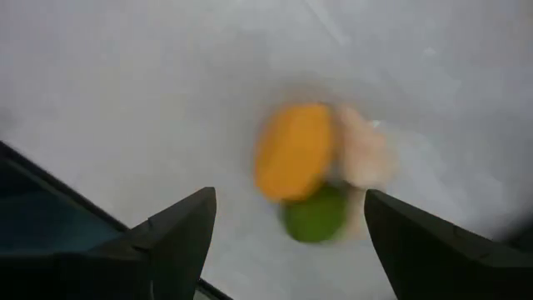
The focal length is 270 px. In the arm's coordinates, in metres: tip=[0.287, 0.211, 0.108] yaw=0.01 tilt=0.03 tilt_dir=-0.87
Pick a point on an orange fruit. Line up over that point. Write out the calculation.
Orange fruit: at (293, 152)
Where the gripper would land: (283, 143)
Gap right in the image ≈ 0.007 m
Gap up in the image ≈ -0.006 m
Image right, in the arm's axes = (cos(yaw), sin(yaw)) = (cos(0.01), sin(0.01)) = (1.000, 0.010)
Image up, in the arm's axes = (-sin(yaw), cos(yaw)) = (-0.010, 1.000)
Move = gap right × image right + gap up × image up = 0.007 × (1.000, 0.010) + (-0.006) × (-0.010, 1.000) = (0.007, -0.006) m
Target = tip + move = (0.287, 0.211) + (0.007, -0.006) = (0.294, 0.205) m
Distance to move = √(0.007² + (-0.006)²) = 0.009 m
Lined up to begin with (within 0.02 m)? 0.009 < 0.02, so yes
